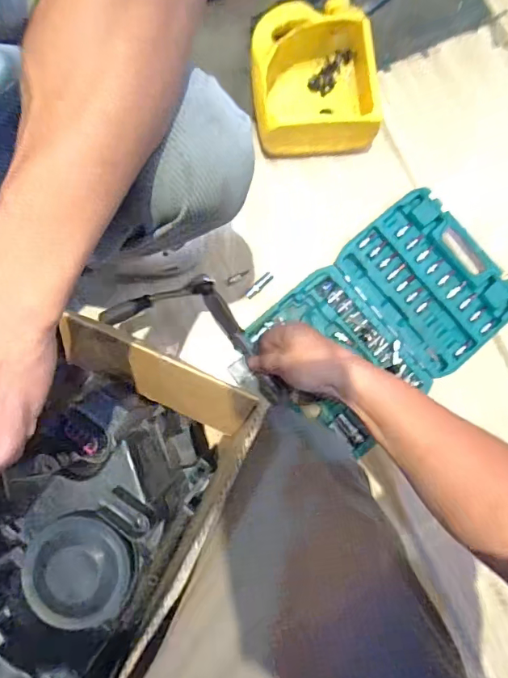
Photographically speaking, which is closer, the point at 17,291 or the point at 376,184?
the point at 17,291

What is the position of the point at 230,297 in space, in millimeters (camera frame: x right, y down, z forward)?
(-37, -65, 752)

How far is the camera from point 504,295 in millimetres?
722

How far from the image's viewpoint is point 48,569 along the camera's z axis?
1.165 feet

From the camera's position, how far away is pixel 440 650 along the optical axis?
43.6 cm

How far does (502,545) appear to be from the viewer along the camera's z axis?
367mm

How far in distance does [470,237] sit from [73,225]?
2.175 ft

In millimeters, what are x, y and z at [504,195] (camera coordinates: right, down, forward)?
(406, -232, 762)

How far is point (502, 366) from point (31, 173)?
734 millimetres

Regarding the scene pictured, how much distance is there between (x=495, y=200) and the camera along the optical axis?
764 mm

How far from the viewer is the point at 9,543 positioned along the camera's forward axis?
1.200 feet

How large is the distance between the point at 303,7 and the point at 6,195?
70.1 cm

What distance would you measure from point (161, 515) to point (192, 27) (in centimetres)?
35.6

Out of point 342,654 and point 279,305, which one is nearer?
point 342,654

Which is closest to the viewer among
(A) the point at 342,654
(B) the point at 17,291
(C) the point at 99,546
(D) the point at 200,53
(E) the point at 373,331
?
(B) the point at 17,291

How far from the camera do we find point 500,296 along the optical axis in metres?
0.72

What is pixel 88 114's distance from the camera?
252 millimetres

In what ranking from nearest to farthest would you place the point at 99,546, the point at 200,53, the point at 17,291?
the point at 17,291 < the point at 99,546 < the point at 200,53

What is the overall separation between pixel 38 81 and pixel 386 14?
72.8cm

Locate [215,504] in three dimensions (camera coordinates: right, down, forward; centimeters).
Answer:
(-4.4, 18.7, 53.8)

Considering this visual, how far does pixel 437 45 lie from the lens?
79.8 cm

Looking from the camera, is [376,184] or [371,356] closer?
[371,356]

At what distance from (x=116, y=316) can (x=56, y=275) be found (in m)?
0.36
